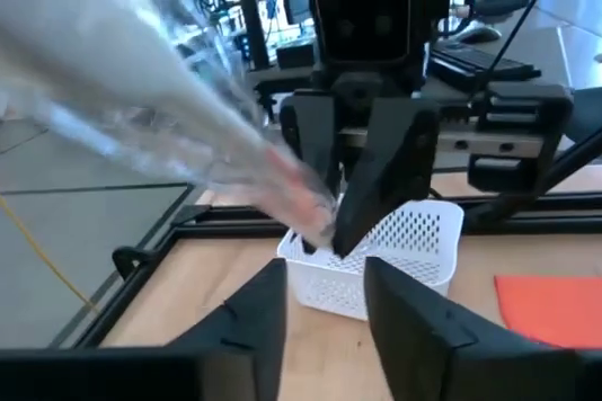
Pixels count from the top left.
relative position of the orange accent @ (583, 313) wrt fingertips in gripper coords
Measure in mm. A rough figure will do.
292 mm right / 176 mm down / 217 mm forward

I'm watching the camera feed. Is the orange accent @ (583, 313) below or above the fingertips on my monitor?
below

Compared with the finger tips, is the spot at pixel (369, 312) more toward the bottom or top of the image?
bottom

